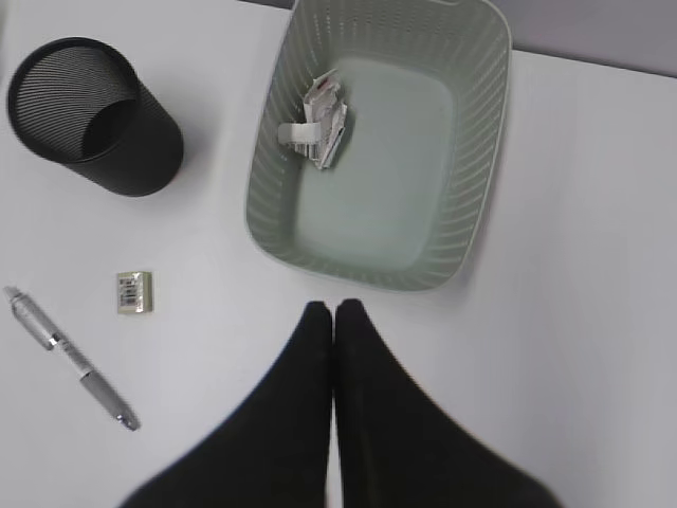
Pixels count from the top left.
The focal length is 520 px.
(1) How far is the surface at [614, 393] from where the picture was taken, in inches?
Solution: 15.4
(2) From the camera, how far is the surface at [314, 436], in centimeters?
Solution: 7.0
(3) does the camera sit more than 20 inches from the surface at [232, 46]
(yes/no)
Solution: No.
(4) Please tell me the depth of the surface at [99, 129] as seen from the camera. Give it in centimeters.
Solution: 39.6
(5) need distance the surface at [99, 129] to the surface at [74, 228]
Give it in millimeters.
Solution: 77
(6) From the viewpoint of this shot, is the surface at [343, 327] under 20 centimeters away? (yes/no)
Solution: Yes.
